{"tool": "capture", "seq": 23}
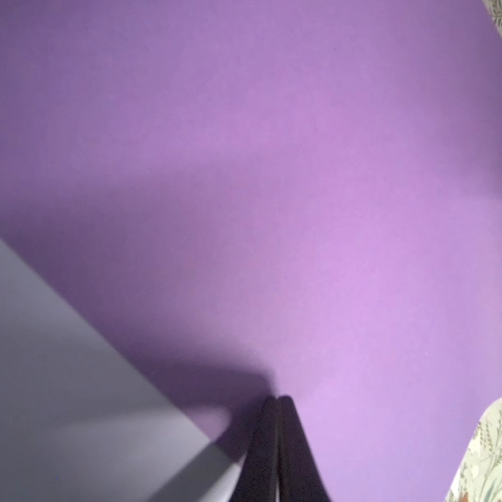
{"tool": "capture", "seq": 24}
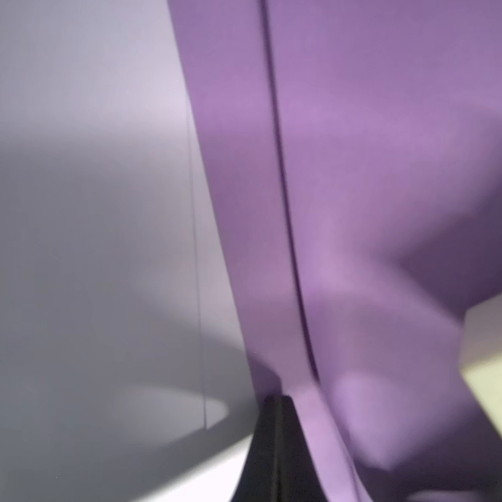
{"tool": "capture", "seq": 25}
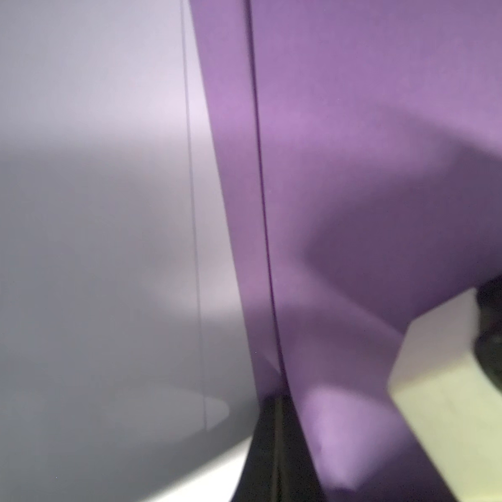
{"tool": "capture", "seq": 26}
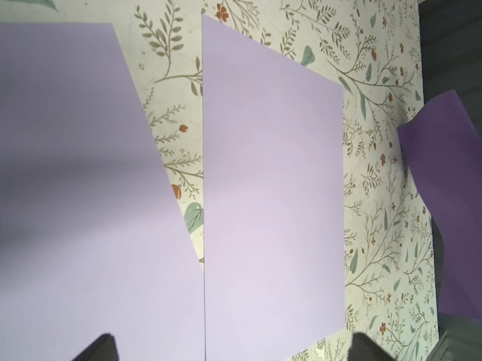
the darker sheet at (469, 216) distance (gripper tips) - 15.6 inches
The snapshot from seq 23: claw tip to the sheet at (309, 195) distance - 2.7 inches
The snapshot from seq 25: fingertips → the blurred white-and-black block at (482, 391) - 2.5 inches
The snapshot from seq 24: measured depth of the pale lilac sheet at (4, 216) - 2.5 inches
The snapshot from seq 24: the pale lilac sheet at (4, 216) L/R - left
